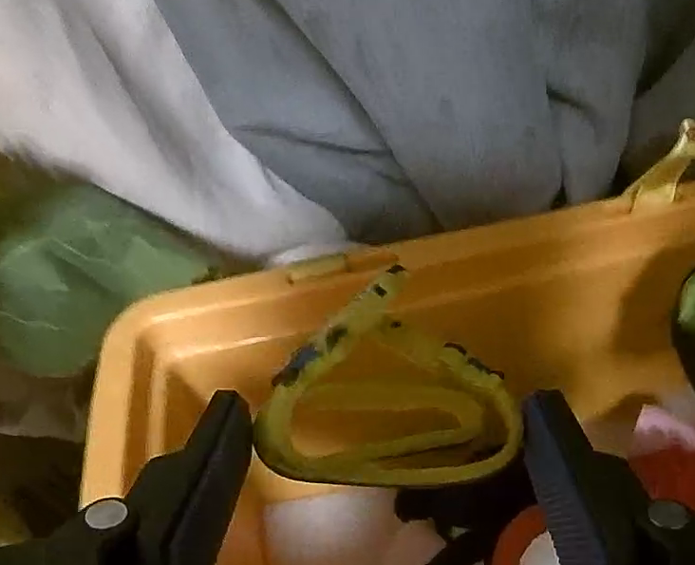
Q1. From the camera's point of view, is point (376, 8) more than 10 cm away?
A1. Yes

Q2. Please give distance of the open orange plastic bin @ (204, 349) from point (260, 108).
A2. 13.8 cm

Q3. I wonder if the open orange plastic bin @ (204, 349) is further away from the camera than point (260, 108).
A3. No

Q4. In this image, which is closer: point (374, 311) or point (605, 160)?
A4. Point (374, 311)

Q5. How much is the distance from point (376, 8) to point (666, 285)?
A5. 16.1 cm

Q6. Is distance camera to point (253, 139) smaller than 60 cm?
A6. Yes

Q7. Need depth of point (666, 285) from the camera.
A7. 21.9 cm

